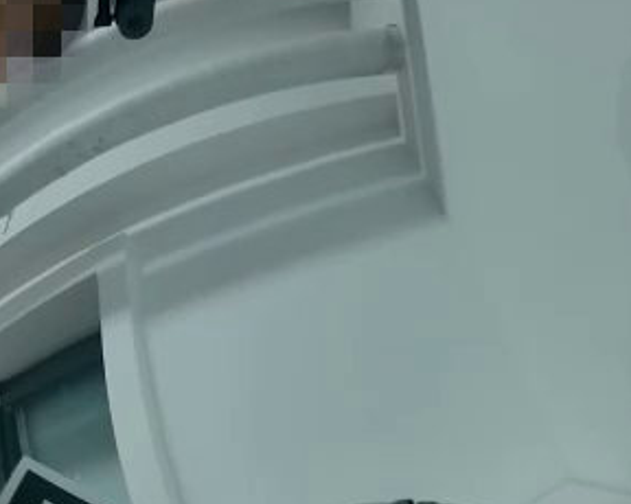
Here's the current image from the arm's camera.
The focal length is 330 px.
Measured from the camera, the spot at pixel [290, 351] is 81.5 cm away.
As the crow flies, the spot at pixel [489, 202] to the spot at pixel [290, 351] is 59.5 cm.
Along the camera's viewing axis, the spot at pixel [618, 474] is 35.6 cm out.
The depth at the spot at pixel [437, 474] is 60.3 cm.
The distance from the camera to the spot at pixel [366, 408] is 71.2 cm.
In camera coordinates, the spot at pixel [489, 202] has a depth of 68.7 cm.
The camera's distance to the spot at pixel [610, 200] comes out to 35.2 cm.
Straight-line distance, the spot at pixel [618, 474] to the spot at pixel [437, 474]: 40.5 cm.
